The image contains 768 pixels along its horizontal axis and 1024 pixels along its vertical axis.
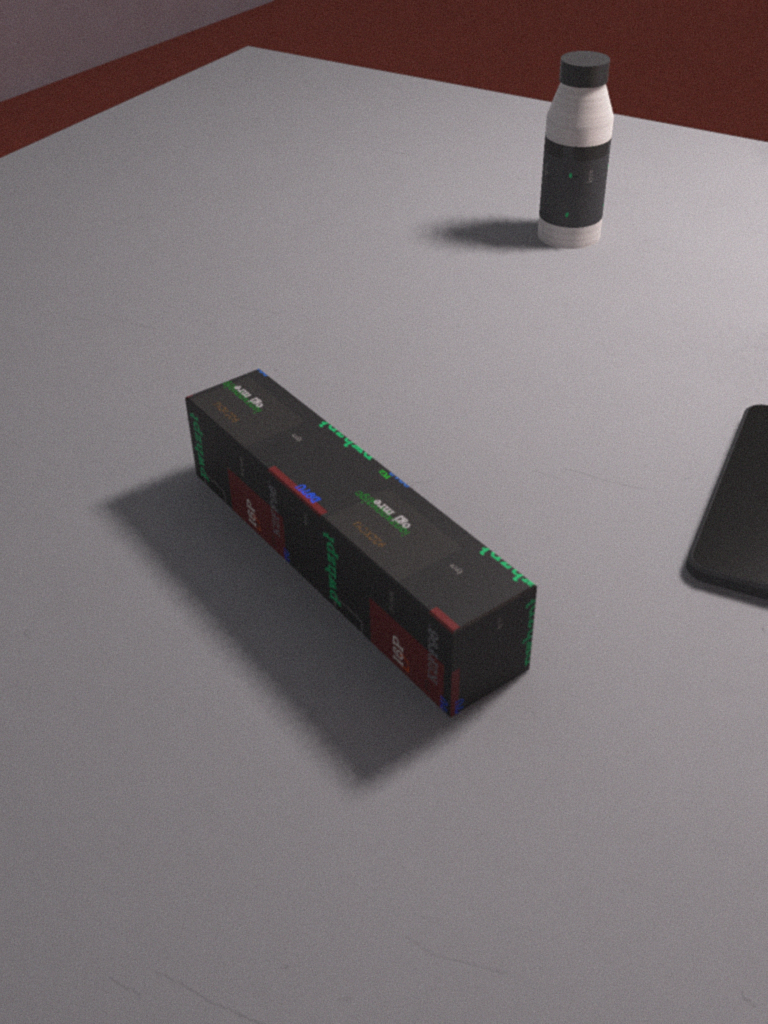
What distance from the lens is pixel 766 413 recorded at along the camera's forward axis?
1.915ft

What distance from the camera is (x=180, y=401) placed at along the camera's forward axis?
2.020 feet

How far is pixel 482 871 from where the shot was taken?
0.386m

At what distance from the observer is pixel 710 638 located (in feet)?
1.544

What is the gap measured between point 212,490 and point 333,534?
11.5cm

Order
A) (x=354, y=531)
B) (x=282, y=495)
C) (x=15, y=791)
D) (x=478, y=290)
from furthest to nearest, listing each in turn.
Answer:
(x=478, y=290) → (x=282, y=495) → (x=354, y=531) → (x=15, y=791)

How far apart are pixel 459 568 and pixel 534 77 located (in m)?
3.742

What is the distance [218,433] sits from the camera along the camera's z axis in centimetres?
51.7

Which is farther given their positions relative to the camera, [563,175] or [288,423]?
[563,175]

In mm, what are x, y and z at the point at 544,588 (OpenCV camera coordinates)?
(71, 34, 496)

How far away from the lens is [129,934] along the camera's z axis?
370 millimetres

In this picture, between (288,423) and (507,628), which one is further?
(288,423)

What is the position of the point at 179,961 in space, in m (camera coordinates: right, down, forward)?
(-0.066, 0.145, 0.363)

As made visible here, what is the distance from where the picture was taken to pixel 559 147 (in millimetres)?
713

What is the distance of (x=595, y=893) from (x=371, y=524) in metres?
0.165

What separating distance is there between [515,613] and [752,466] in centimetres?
18.7

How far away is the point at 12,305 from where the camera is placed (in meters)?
0.703
